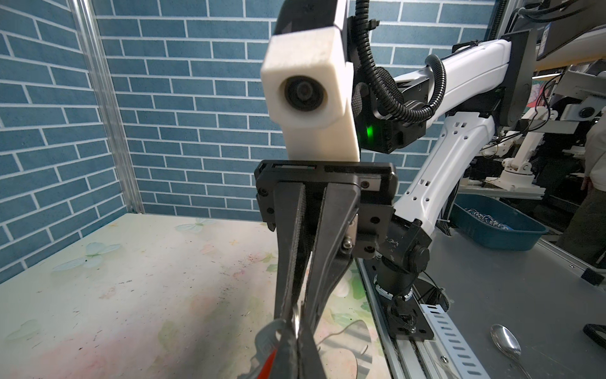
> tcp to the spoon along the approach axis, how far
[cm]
14.5 centimetres
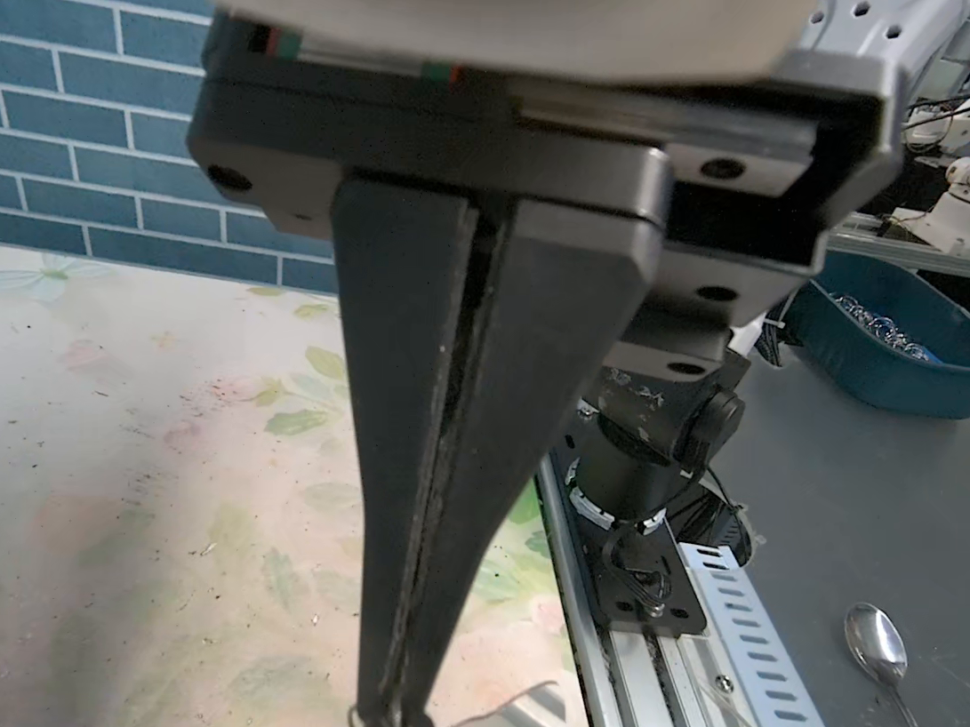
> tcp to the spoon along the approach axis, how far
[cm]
20.2 centimetres
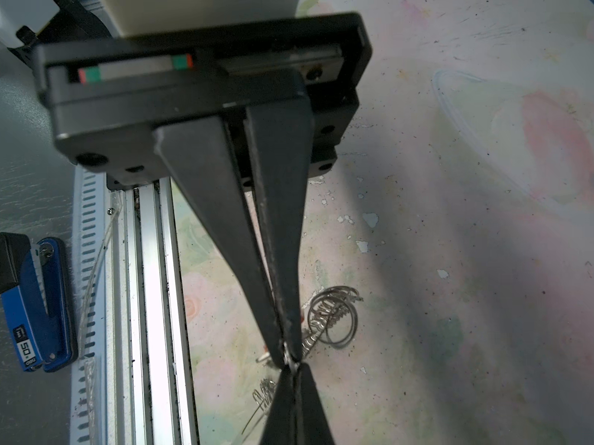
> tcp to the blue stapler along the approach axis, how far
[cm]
14.9 centimetres
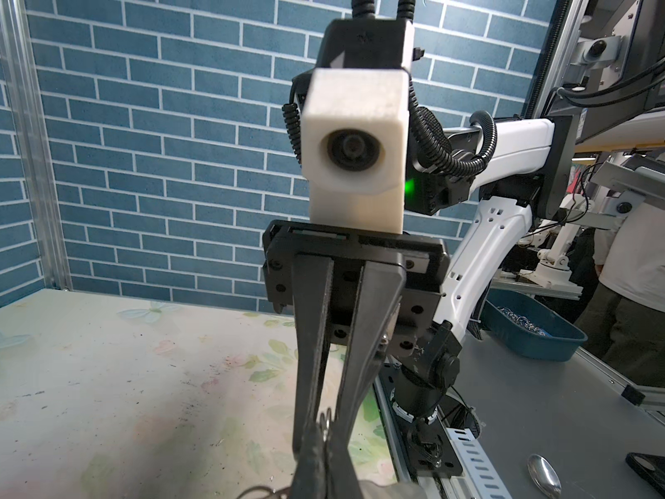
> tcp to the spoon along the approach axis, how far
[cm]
14.6 centimetres
